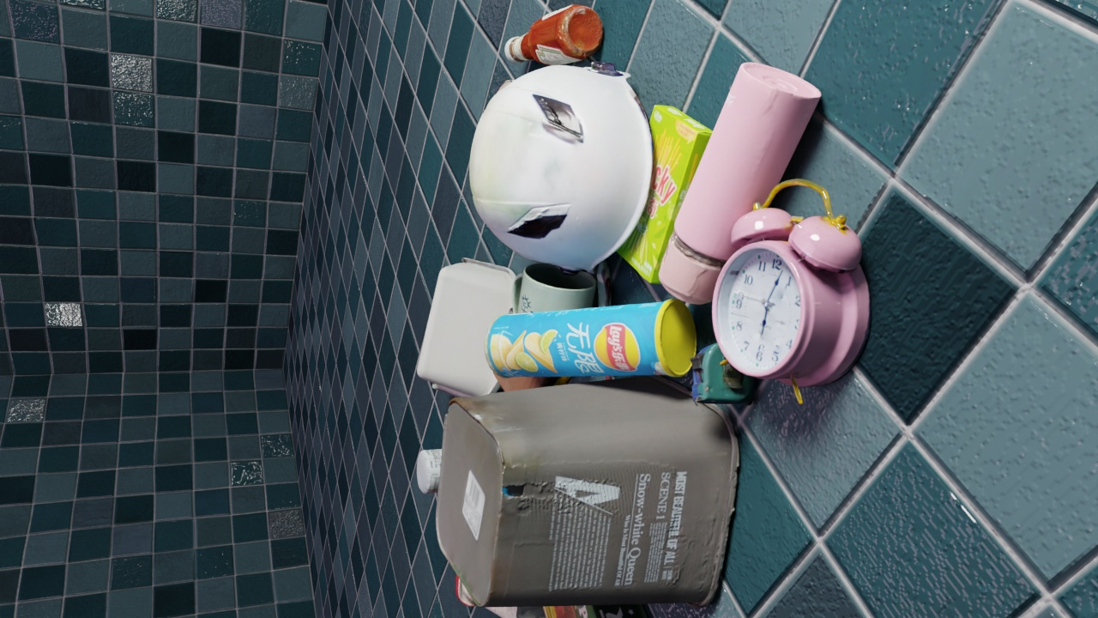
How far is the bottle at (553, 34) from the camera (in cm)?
97.9
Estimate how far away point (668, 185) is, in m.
0.761
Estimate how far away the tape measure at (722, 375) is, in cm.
66.1
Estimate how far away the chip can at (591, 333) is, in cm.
77.8
